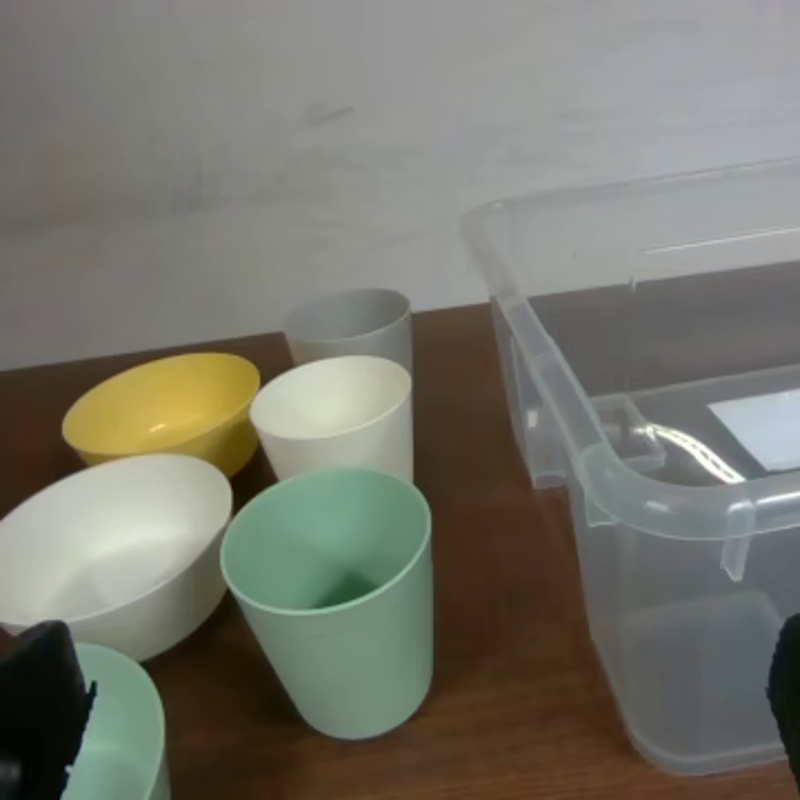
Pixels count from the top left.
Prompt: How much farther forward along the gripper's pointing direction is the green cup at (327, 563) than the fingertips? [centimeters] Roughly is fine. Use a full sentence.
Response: The green cup at (327, 563) lies ahead of the gripper tips, along the gripper axis, by 17 centimeters.

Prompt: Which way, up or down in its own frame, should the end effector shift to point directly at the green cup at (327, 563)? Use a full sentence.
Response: To aim directly at the green cup at (327, 563), the end effector must shift, in its own frame, down.

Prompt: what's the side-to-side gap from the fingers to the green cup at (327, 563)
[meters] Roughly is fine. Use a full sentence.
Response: To be in line with the green cup at (327, 563), the fingertips should slide 0.04 meters to the left.

